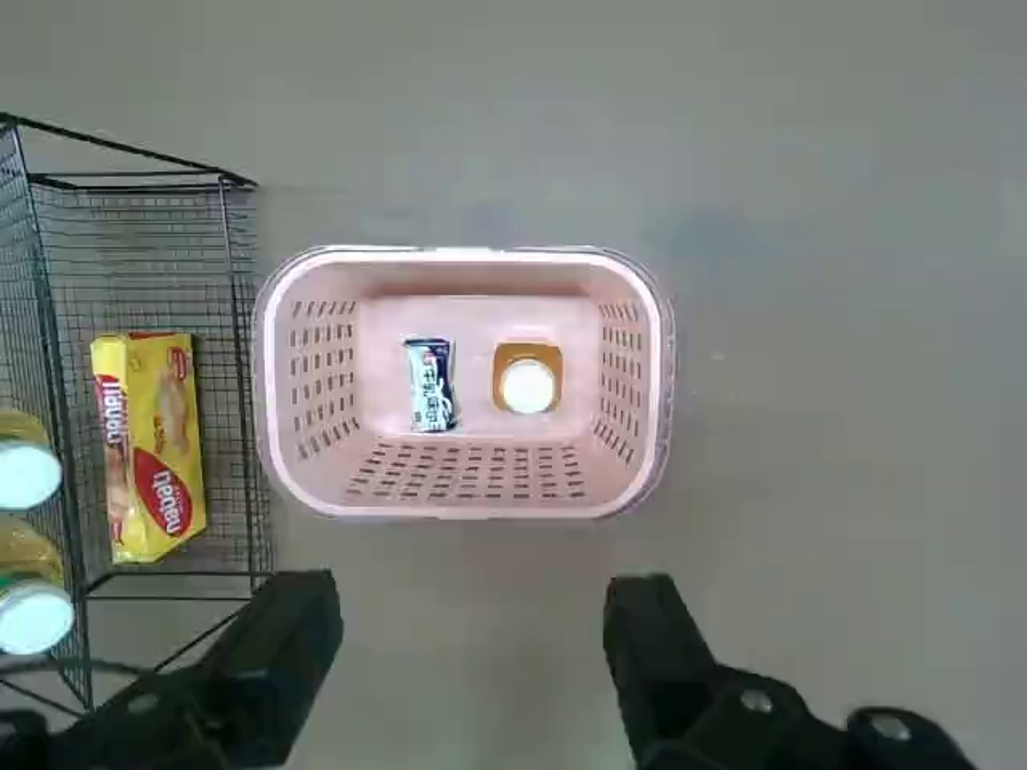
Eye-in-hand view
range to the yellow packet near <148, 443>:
55 centimeters
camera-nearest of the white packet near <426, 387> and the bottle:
The bottle
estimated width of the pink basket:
20 centimeters
